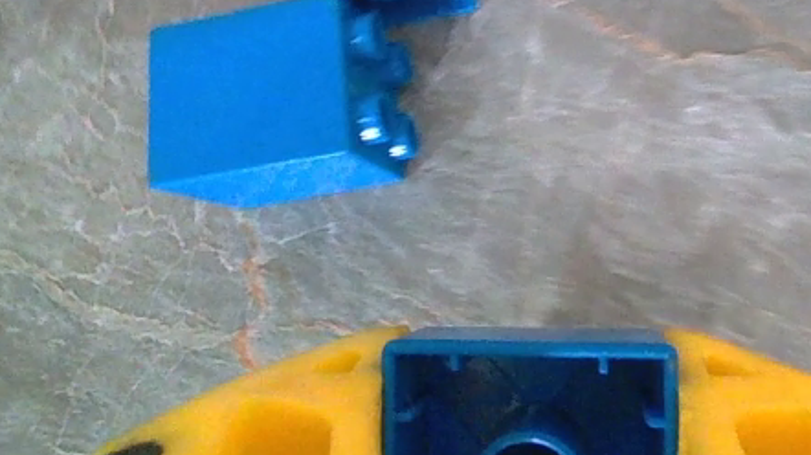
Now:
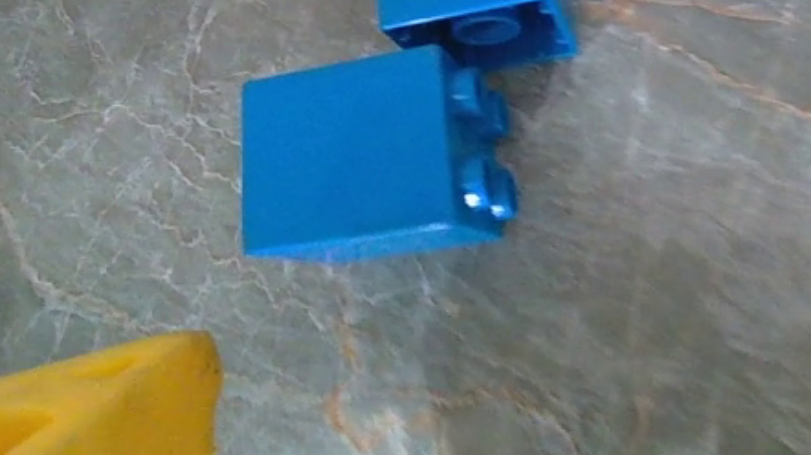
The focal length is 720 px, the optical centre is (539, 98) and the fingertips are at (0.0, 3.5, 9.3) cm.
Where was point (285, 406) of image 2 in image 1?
[195, 345]
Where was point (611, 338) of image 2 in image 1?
[504, 268]
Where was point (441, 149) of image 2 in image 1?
[338, 85]
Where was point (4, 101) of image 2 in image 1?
out of view
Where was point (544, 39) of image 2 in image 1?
out of view
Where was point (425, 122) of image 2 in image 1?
[324, 61]
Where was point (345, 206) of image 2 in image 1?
[247, 140]
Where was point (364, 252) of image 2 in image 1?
[267, 184]
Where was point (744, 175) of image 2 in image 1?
[626, 117]
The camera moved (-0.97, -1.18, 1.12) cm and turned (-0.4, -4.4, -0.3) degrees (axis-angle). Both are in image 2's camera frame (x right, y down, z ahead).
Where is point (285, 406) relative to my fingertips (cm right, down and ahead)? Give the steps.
In image 1: (195, 345)
Lens distortion: small
Without the rotation = (195, 345) rotated by (0.4, 4.4, 0.3) degrees = (260, 330)
Disparity in y = 330 - 406 = -76 px
Pixels from centre = 330 - 98 = 232 px
Depth = (focal length * move down - pixels from centre * move ahead) / disparity = (720 * (-1.18) - 232 * 1.12) / (-76) = (-849.6 - 259.84) / (-76) = -1109.44 / (-76) = 14.6 cm
Right of the camera = (x - centre x) * depth / focal length = (285 - 539) * 14.6 / 720 = -5.2 cm
Down from the camera = (y - centre y) * depth / focal length = (406 - 98) * 14.6 / 720 = 6.2 cm
From the fingertips = (right, down, depth) - fingertips = (-5.2, 6.2, 14.6) - (0.0, 3.5, 9.3) = (-5.2, 2.7, 5.3) cm
Between the fingers? no
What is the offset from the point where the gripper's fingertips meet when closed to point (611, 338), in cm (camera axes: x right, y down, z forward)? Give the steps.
In image 1: (504, 268)
Lens distortion: small
Without the rotation = (504, 268) rotated by (0.4, 4.4, 0.3) degrees = (558, 263)
Disparity in y = 263 - 338 = -75 px
Pixels from centre = 263 - 98 = 165 px
Depth = (focal length * move down - pixels from centre * move ahead) / disparity = (720 * (-1.18) - 165 * 1.12) / (-75) = (-849.6 - 184.8) / (-75) = -1034.4 / (-75) = 13.8 cm
Right of the camera = (x - centre x) * depth / focal length = (611 - 539) * 13.8 / 720 = 1.4 cm
Down from the camera = (y - centre y) * depth / focal length = (338 - 98) * 13.8 / 720 = 4.6 cm
From the fingertips = (right, down, depth) - fingertips = (1.4, 4.6, 13.8) - (0.0, 3.5, 9.3) = (1.4, 1.1, 4.5) cm
Between the fingers? no
